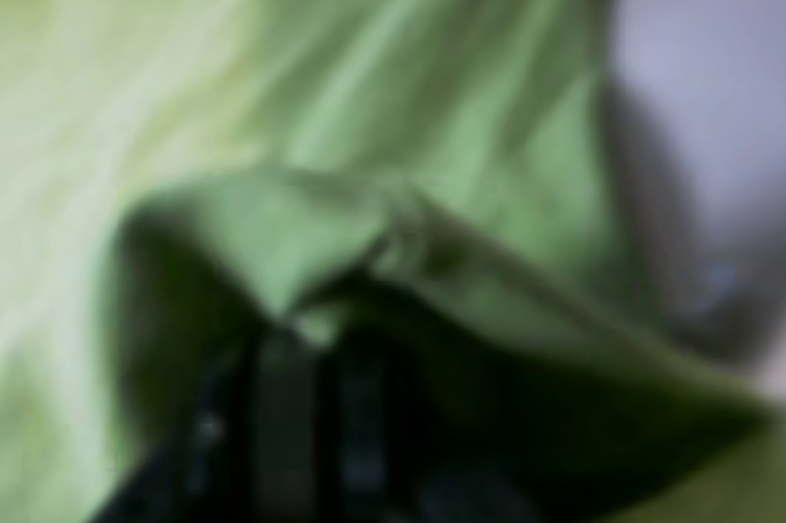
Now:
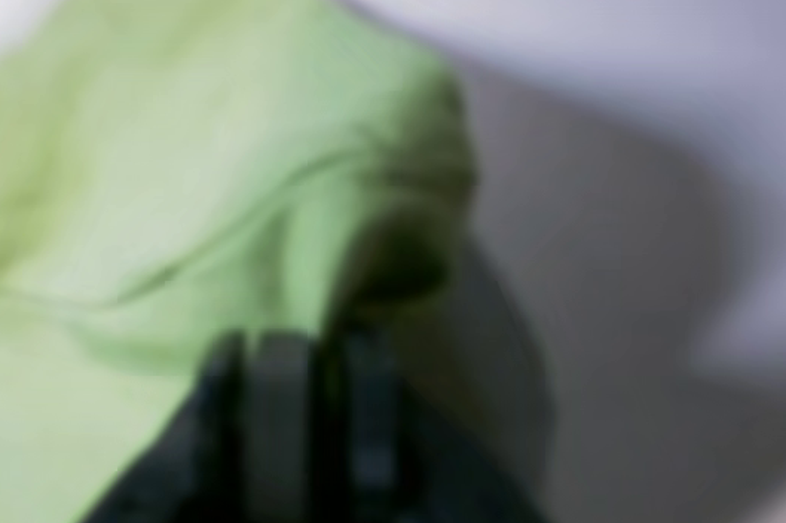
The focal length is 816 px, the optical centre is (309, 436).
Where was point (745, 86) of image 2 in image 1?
[635, 68]
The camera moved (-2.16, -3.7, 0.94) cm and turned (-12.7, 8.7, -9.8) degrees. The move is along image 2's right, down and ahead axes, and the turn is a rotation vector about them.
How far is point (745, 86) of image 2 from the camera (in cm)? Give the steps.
Same point in image 1: (635, 68)
Lens distortion: small
Corrected for the turn = (635, 68) rotated by (12.7, -8.7, 9.8) degrees = (606, -89)
Shift in y = -89 - 86 = -175 px
Pixels from centre = -89 - 436 = -525 px
Depth = (focal length × move down - pixels from centre × move ahead) / shift = (816 × (-3.7) - (-525) × 0.94) / (-175) = (-3019.2 - (-493.5)) / (-175) = -2525.7 / (-175) = 14.4 cm
